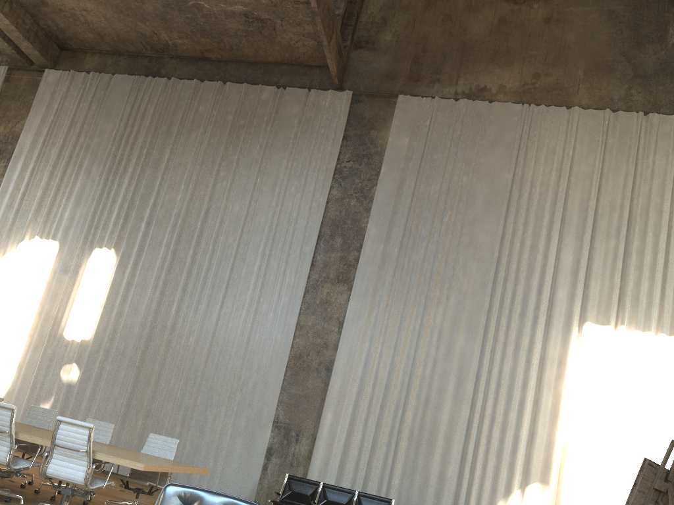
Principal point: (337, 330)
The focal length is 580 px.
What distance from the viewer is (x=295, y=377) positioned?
35.9 feet

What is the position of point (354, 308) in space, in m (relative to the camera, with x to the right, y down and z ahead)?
(0.33, -0.41, 10.88)

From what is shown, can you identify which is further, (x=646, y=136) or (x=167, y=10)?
(x=167, y=10)

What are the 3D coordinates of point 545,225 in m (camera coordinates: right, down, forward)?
(3.85, -1.94, 10.65)

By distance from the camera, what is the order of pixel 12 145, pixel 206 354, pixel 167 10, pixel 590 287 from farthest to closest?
pixel 12 145 → pixel 167 10 → pixel 206 354 → pixel 590 287

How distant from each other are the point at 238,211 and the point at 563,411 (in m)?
7.32

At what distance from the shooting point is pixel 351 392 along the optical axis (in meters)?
10.5

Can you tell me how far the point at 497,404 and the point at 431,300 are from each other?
2197mm

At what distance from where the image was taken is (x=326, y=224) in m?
11.6

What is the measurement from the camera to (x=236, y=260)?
11662 mm

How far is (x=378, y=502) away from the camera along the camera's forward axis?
361 inches

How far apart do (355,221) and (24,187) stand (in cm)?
765

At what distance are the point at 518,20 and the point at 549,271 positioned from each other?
18.5 feet

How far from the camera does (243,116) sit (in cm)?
1249

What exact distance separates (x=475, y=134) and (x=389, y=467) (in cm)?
661

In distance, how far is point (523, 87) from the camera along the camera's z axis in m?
11.6

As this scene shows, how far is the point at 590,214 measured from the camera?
10.5 m

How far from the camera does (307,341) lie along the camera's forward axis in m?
11.1

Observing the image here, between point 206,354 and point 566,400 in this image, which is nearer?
point 566,400

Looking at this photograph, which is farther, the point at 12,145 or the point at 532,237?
the point at 12,145

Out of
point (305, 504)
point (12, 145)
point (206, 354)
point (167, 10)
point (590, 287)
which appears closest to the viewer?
point (305, 504)

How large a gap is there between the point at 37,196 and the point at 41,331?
3204 millimetres

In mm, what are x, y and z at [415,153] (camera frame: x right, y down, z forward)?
(1559, -3514, 11467)
